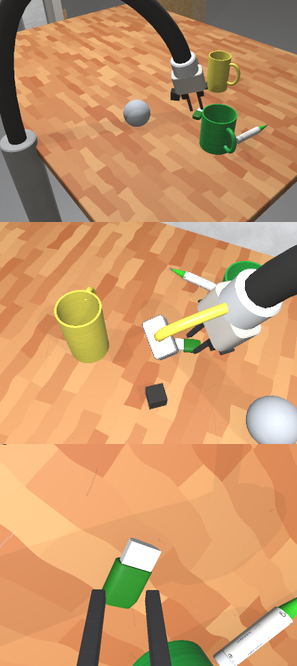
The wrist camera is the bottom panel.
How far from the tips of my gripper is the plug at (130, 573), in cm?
1.4cm
